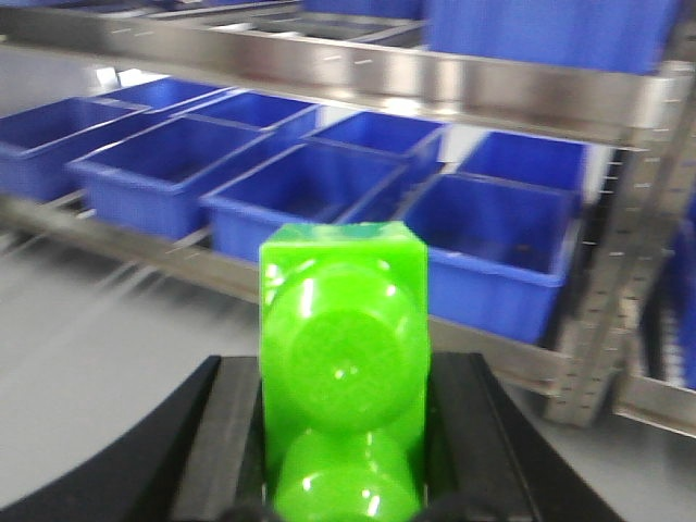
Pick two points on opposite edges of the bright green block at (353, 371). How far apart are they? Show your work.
Physical span ≈ 3.2 cm
Edge pixels: (260, 371), (429, 371)
Span in pixels = 429 - 260 = 169 px
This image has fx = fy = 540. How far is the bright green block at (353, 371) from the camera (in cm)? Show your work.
Depth = focal length * physical span / span in pixels = 540 * 3.2 / 169 = 10.2 cm
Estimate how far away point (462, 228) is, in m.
1.536
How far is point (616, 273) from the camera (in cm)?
93.5
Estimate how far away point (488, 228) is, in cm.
150.2
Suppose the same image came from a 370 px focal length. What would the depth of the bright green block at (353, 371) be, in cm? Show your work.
Depth = focal length * physical span / span in pixels = 370 * 3.2 / 169 = 7.0 cm
